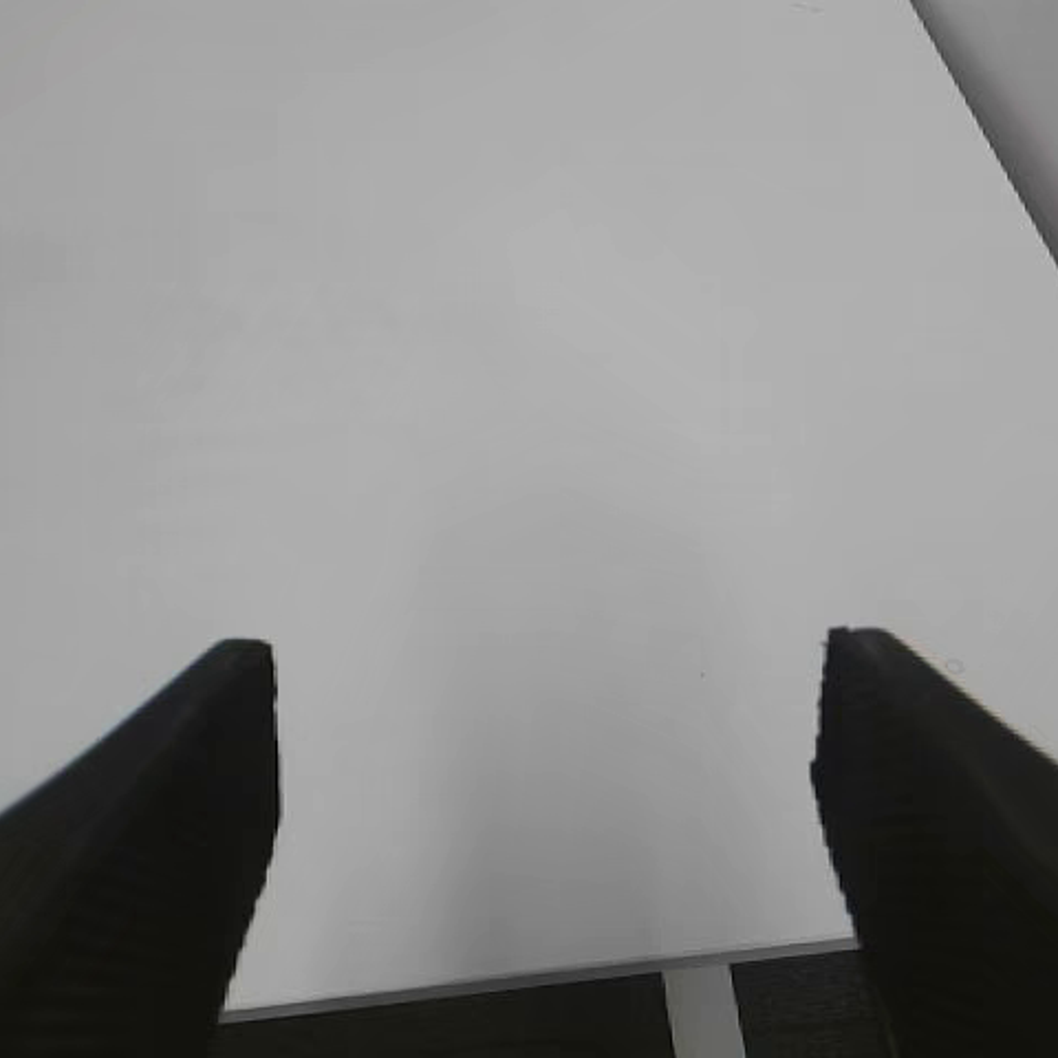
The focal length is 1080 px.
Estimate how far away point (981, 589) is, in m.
0.394
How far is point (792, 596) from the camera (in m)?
0.389
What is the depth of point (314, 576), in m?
0.387
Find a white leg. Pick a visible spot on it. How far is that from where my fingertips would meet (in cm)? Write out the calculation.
Where the fingertips would meet: pixel (554, 715), depth ≈ 12.1 cm
White leg: pixel (697, 1015), depth ≈ 32.7 cm
Forward = object depth - fingertip depth = 32.7 - 12.1 = 20.6 cm
Right of the fingertips ≈ 4.1 cm
Down from the fingertips ≈ 13.3 cm
Straight-line distance = sqrt(forward^2 + right^2 + down^2) = sqrt(20.6^2 + 4.1^2 + 13.3^2) = 24.9 cm
